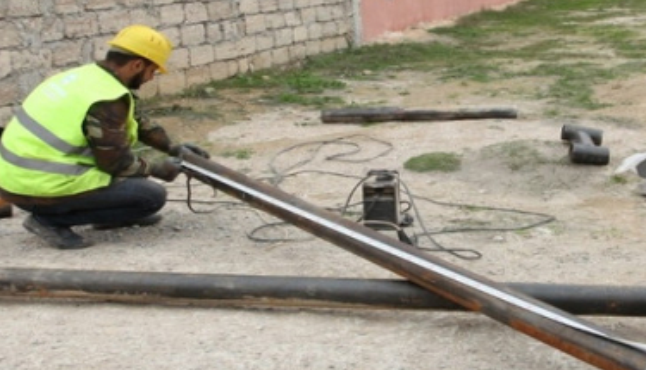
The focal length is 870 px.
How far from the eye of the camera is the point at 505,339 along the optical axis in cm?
331

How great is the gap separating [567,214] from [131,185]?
251 centimetres

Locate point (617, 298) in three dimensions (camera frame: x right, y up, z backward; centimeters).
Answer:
(112, -44, -322)

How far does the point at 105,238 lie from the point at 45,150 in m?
0.65

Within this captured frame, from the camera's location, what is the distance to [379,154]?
684 centimetres

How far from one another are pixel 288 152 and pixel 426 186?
1.52 metres

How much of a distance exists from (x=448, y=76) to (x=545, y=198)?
5405 mm

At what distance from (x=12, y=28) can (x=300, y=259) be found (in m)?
4.23

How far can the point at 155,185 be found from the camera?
506cm

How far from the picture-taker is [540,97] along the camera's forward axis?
345 inches

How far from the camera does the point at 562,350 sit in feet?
9.39

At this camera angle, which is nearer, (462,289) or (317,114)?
(462,289)

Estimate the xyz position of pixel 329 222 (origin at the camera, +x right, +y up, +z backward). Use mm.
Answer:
(35, -174, -4051)

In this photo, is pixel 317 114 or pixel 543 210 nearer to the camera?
pixel 543 210

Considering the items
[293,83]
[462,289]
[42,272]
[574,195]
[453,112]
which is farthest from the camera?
[293,83]

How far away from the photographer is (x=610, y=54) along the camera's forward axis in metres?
11.8

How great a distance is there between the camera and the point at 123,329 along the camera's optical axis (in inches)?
144

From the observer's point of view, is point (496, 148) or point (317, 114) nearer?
point (496, 148)

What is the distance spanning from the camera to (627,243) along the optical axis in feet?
14.7

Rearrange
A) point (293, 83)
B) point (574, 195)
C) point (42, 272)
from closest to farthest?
point (42, 272), point (574, 195), point (293, 83)

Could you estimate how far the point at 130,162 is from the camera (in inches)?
188

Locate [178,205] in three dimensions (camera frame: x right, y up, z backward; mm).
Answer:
(-904, -127, -5657)

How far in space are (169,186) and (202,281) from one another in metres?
2.51
